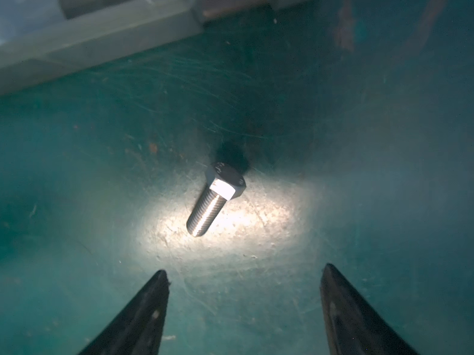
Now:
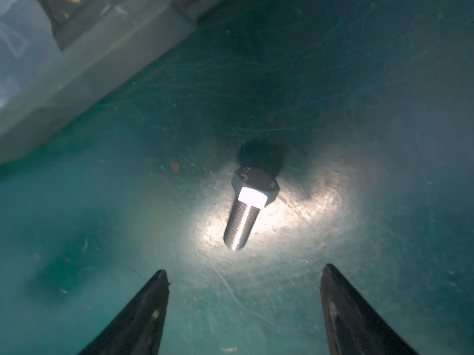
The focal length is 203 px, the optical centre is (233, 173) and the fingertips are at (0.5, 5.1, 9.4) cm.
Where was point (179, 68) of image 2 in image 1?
[177, 60]
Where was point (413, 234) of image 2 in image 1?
[343, 244]
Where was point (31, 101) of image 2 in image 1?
[29, 49]
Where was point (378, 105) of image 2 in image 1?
[334, 135]
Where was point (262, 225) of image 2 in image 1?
[224, 218]
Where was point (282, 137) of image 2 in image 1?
[256, 143]
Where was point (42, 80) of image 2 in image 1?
[50, 34]
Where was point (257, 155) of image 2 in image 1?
[231, 154]
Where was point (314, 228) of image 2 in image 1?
[268, 228]
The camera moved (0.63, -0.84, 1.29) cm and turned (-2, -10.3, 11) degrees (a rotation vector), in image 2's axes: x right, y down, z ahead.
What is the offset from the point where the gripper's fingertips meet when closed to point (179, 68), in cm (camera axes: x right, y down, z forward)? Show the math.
Same point in image 1: (177, 60)
Lens distortion: small, but non-square pixels can throw off triangulation
Depth by eye ≈ 11.3 cm
Right of the camera ≈ -3.0 cm
Down from the camera ≈ -5.4 cm
Offset = (right, down, depth) - fingertips = (-3.0, -5.4, 11.3) - (0.5, 5.1, 9.4) = (-3.5, -10.5, 1.9) cm
Between the fingers? no
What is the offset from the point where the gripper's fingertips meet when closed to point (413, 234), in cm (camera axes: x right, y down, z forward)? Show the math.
Same point in image 1: (343, 244)
Lens distortion: small, but non-square pixels can throw off triangulation
Depth by eye ≈ 12.2 cm
Right of the camera ≈ 10.8 cm
Down from the camera ≈ 3.5 cm
Offset = (right, down, depth) - fingertips = (10.8, 3.5, 12.2) - (0.5, 5.1, 9.4) = (10.3, -1.6, 2.8) cm
Between the fingers? no
